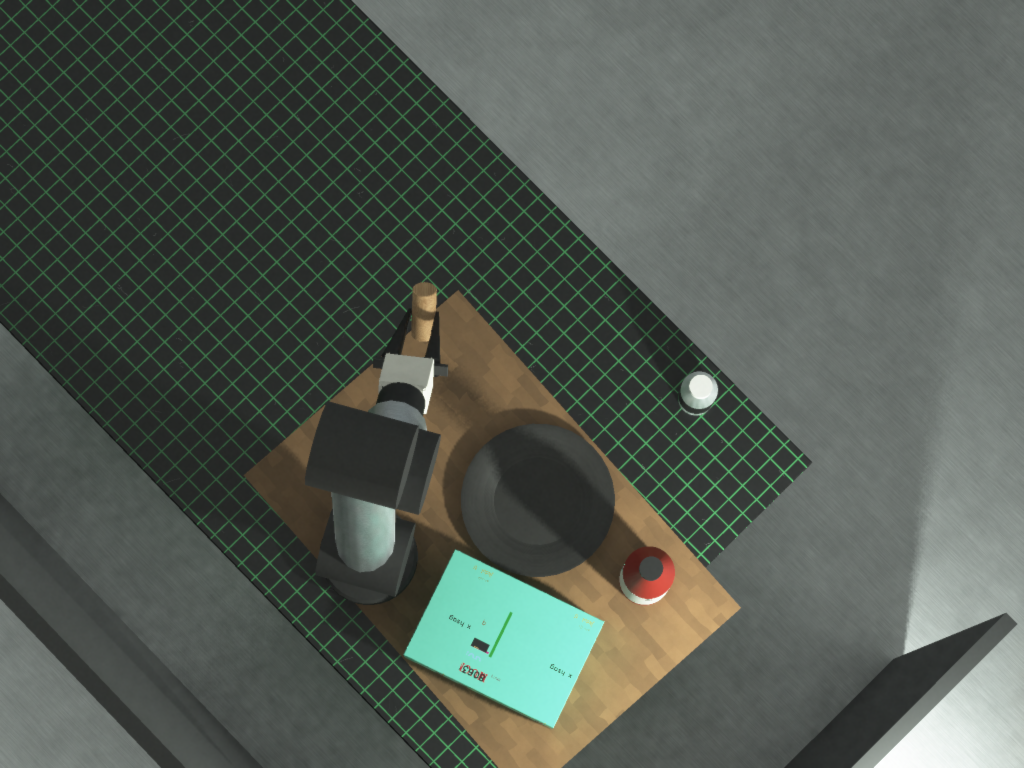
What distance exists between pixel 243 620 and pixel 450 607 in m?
1.04

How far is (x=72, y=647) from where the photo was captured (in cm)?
342.3

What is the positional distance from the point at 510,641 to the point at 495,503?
0.20 meters

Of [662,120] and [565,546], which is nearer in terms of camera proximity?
[565,546]

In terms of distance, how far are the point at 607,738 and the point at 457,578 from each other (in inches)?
40.00

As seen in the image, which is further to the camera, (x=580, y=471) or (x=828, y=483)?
(x=828, y=483)

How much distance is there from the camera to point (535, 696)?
3849 mm

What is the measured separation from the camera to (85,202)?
157.78 inches

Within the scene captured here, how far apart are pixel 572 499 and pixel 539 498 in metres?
0.04

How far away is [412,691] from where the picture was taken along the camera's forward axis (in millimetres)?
3914

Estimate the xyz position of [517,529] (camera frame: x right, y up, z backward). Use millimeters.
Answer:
(7, -193, -3941)

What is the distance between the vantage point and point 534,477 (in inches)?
155.54

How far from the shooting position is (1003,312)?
4.91 meters

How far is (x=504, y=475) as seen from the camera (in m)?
3.95

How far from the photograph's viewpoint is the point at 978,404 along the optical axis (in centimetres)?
489.0

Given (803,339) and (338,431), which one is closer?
(338,431)

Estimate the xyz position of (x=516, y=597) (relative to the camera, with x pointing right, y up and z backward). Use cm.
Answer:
(0.6, -27.8, -386.7)
